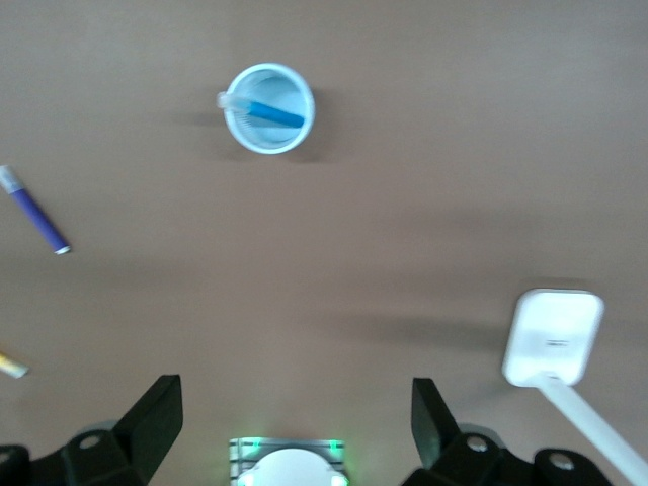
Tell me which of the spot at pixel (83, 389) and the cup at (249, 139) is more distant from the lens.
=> The spot at pixel (83, 389)
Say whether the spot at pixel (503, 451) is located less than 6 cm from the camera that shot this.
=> No
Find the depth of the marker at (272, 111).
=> About 44 cm
